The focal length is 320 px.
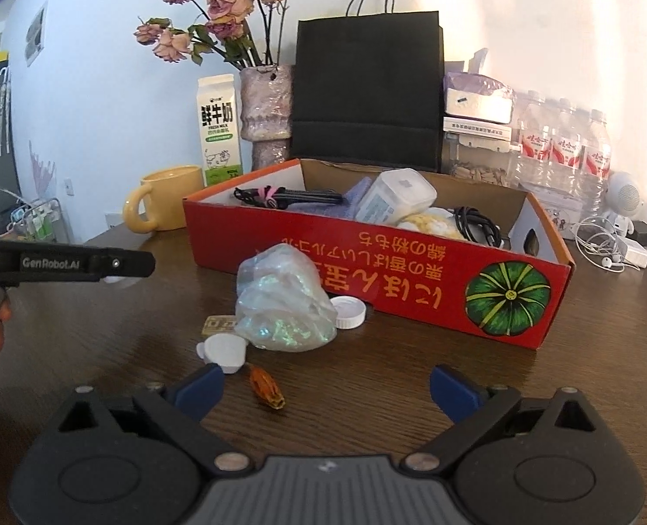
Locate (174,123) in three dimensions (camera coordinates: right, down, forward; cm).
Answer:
(-41.9, -40.2, 79.2)

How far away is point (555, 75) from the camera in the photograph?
0.398 m

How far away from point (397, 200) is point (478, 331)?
123 millimetres

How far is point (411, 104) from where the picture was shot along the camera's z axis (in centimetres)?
44.7

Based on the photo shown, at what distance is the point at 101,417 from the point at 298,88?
1.887 ft

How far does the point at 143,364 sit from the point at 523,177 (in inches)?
22.98

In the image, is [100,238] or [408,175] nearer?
[408,175]

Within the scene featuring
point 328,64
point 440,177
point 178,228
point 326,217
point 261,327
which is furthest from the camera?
point 328,64

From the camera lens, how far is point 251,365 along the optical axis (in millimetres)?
188

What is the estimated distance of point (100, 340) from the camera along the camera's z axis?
0.213m

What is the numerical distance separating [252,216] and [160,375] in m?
0.139

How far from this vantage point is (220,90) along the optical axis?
524mm

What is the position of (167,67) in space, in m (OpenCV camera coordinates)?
(-0.439, -0.565, 0.722)

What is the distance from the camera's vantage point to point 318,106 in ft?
1.698

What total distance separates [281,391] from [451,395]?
0.105 m

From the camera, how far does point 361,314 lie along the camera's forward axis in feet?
0.753

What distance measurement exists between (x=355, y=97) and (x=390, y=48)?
10.5cm

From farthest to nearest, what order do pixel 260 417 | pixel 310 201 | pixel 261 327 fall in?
1. pixel 310 201
2. pixel 261 327
3. pixel 260 417

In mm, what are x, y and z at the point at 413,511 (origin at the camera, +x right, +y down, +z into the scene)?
(14, 39, 39)

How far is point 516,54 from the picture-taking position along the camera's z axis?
0.417 meters

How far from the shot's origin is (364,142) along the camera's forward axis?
51.1 cm

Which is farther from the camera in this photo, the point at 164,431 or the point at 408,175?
the point at 408,175

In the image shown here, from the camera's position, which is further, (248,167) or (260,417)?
(248,167)
